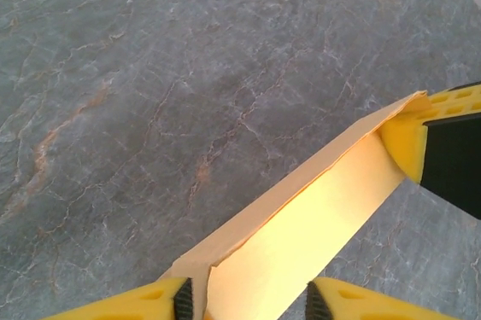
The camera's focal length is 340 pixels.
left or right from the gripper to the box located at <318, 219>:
right
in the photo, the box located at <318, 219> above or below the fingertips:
above
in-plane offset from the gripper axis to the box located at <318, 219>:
3.3 cm right; 2.0 cm down
